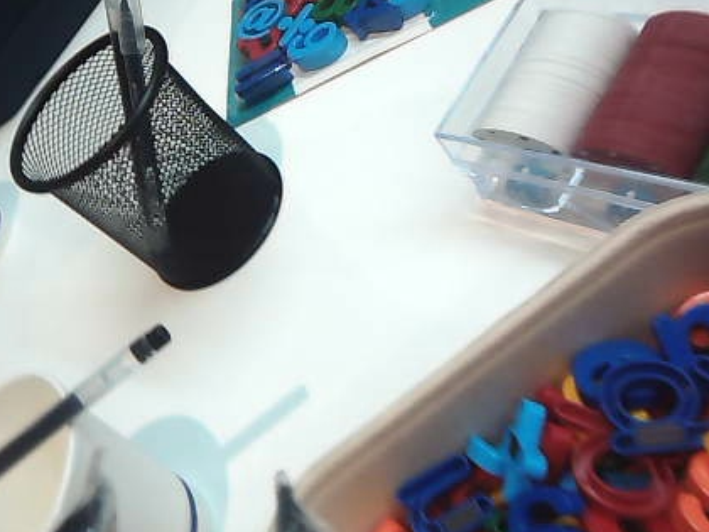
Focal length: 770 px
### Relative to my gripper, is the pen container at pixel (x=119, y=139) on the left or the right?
left

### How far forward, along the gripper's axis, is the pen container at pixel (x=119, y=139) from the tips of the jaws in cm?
~20.9 centimetres

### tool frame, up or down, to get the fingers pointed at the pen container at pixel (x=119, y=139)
down

